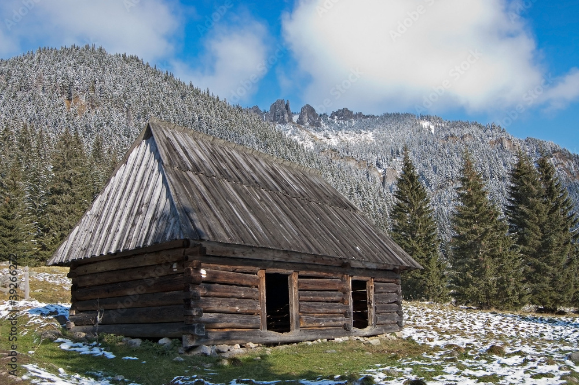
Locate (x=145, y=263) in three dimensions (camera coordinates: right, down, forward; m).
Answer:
(-3.85, 1.89, 11.86)

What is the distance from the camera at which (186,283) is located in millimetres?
10688

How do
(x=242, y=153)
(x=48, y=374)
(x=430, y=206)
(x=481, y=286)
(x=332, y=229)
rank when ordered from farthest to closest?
(x=430, y=206) > (x=481, y=286) > (x=242, y=153) > (x=332, y=229) > (x=48, y=374)

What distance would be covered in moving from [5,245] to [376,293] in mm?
34630

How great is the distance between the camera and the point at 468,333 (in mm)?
17359

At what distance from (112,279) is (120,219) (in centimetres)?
181

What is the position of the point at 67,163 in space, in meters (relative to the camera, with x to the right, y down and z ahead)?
(-26.22, -3.42, 52.38)

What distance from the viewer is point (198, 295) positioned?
10.6m

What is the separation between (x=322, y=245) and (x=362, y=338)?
395 centimetres

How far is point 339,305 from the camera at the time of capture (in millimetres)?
14617

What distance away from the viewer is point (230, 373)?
349 inches

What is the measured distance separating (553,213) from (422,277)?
11.3m

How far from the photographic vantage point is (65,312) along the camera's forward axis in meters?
15.8

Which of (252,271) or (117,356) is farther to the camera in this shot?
(252,271)

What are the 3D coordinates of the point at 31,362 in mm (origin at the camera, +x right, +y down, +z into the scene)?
(-4530, 2979, 7789)

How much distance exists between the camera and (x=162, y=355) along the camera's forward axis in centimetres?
1045

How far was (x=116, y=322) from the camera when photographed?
12.4m

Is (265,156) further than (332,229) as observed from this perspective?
Yes

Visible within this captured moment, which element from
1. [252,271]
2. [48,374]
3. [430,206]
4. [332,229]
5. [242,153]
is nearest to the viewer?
[48,374]

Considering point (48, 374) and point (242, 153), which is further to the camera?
point (242, 153)

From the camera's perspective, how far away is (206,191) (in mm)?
12727

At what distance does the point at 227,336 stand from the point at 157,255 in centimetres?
278

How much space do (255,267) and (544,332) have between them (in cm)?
1335
